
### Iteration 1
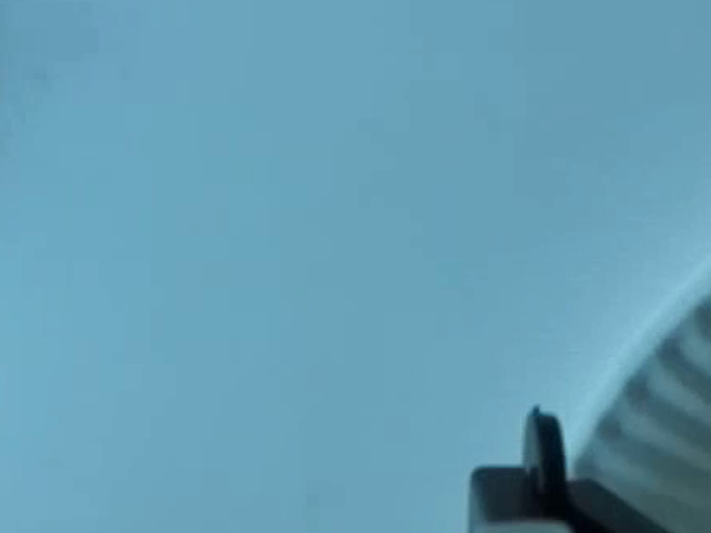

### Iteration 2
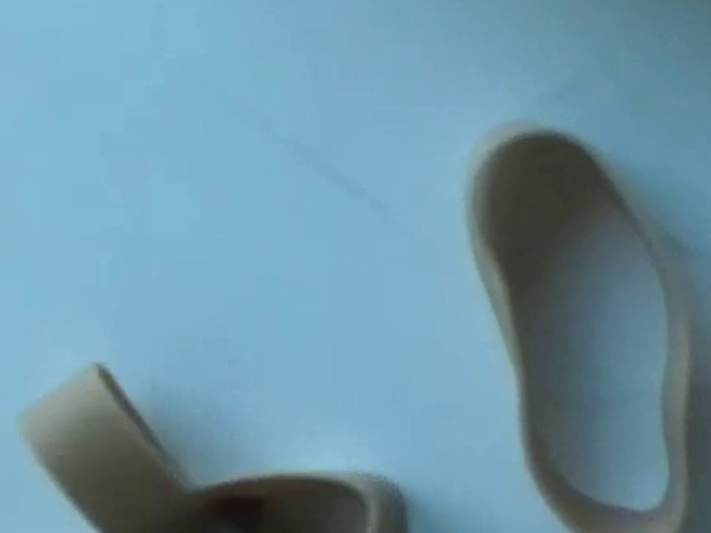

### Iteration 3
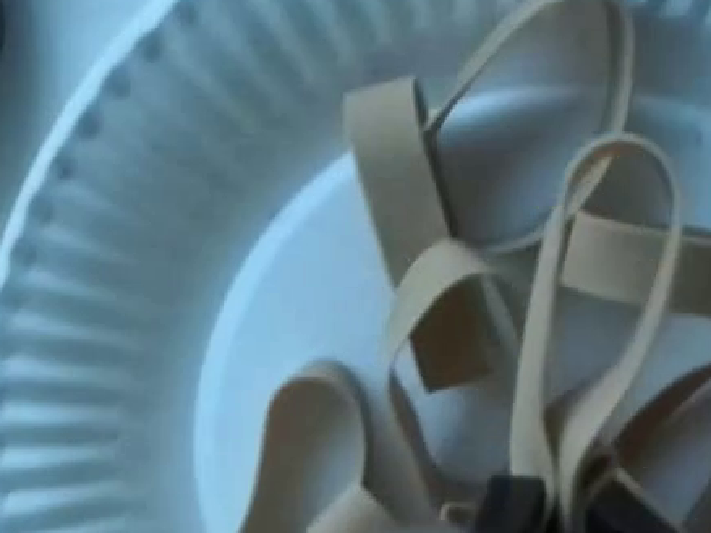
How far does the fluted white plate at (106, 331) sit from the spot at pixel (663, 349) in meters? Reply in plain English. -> About 0.106 m.
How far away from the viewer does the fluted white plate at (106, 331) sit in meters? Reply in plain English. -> Roughly 0.230 m from the viewpoint.
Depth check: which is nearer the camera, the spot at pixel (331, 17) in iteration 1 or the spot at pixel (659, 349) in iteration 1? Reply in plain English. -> Looks like the spot at pixel (659, 349) in iteration 1.
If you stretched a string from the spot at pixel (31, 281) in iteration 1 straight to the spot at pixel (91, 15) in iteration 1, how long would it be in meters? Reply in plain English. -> The distance is about 0.067 m.
